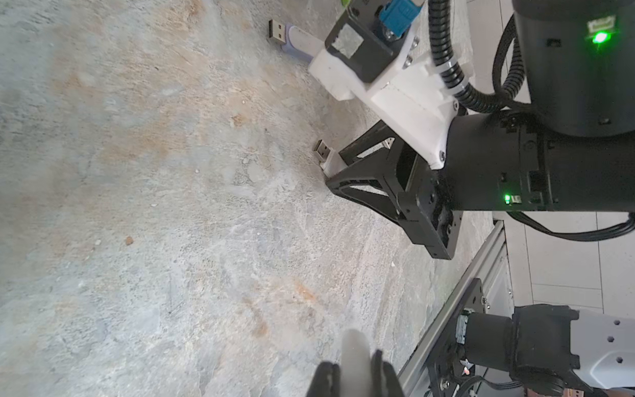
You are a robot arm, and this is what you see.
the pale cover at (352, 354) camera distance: 0.10 m
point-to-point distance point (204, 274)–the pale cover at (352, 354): 0.12 m
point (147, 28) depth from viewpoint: 0.17 m
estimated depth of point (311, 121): 0.26 m
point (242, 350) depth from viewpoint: 0.21 m
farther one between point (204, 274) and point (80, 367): point (204, 274)
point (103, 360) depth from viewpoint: 0.16 m
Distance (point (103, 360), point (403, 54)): 0.19 m
